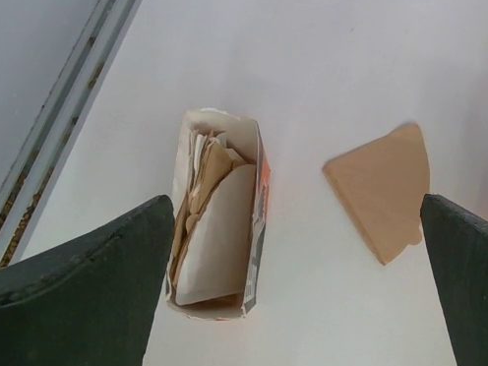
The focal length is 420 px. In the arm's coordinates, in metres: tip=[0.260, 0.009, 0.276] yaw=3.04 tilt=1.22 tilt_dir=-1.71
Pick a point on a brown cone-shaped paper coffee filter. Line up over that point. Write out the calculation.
Brown cone-shaped paper coffee filter: at (379, 174)
Where the gripper would land: (275, 267)
Gap right in the image ≈ 0.105 m
Gap up in the image ≈ 0.093 m
Image right, in the arm's axes = (cos(yaw), sin(yaw)) = (cos(3.04), sin(3.04)) = (-0.995, 0.101)
Image up, in the arm's axes = (-sin(yaw), cos(yaw)) = (-0.101, -0.995)
Move = gap right × image right + gap up × image up = 0.105 × (-0.995, 0.101) + 0.093 × (-0.101, -0.995) = (-0.114, -0.082) m
Target = tip + move = (0.260, 0.009) + (-0.114, -0.082) = (0.146, -0.073) m
Length of the move = √((-0.114)² + (-0.082)²) = 0.140 m
Lined up before moving (within 0.02 m)? 0.140 ≥ 0.02, so no
